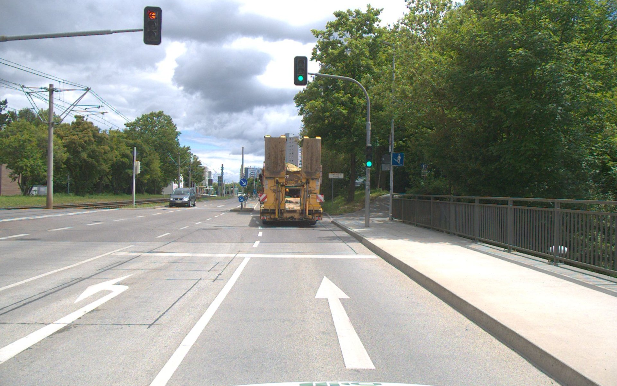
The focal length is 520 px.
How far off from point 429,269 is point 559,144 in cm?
897

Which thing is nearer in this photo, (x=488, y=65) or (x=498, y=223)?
(x=498, y=223)

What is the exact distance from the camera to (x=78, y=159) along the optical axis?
5415cm

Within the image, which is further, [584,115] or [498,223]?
[584,115]

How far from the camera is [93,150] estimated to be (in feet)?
182

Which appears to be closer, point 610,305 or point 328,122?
point 610,305

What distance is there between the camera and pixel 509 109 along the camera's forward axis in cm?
1571

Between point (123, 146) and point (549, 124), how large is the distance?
64.3 m

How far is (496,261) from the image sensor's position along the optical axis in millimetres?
10265

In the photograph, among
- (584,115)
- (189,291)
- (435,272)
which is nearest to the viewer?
(189,291)

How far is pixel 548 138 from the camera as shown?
51.0ft

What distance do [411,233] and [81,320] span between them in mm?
12679

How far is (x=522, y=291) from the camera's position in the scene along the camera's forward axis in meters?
7.25

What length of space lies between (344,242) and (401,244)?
2466mm

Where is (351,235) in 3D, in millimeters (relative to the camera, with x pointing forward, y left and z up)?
(17494, -1290, -1479)

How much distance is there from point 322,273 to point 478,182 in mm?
10564

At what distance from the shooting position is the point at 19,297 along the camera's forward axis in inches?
291

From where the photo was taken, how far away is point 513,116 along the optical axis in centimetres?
1557

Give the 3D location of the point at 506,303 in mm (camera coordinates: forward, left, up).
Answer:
(6487, -2413, -1355)

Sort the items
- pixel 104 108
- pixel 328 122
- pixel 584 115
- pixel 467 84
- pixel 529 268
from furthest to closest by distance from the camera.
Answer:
pixel 328 122
pixel 104 108
pixel 467 84
pixel 584 115
pixel 529 268

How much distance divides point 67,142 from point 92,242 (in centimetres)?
4424

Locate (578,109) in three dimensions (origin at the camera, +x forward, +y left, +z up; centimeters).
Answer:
(1497, -765, 220)

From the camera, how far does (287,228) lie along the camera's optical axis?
20.0 m
